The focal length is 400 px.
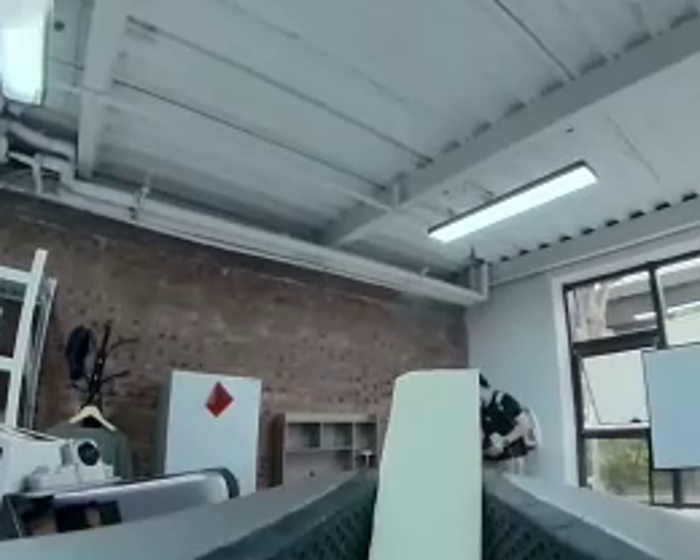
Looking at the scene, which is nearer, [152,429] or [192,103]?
[192,103]

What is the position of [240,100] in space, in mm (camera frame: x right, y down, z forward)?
(-633, -996, 2197)

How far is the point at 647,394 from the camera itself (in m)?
2.45

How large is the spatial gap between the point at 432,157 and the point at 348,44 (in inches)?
39.85

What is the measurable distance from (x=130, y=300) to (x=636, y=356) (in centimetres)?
424.9

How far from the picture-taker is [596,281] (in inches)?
142.29

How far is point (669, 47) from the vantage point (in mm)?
1303

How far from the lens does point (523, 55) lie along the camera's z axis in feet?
5.48

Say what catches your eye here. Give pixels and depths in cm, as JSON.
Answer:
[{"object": "food", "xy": [432, 464], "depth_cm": 9.3}]

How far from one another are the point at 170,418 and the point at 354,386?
1.77 m

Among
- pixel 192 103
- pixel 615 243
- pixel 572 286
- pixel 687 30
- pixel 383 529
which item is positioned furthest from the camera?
pixel 572 286

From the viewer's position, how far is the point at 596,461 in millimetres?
3290

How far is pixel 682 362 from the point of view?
228.7 cm

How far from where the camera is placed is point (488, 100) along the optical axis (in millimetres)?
2002

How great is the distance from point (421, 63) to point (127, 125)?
1.85m

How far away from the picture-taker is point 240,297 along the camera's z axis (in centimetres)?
323.0

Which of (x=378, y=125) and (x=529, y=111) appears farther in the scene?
(x=378, y=125)

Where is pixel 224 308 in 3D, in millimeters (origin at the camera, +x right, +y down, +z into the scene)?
(-962, 215, 3128)
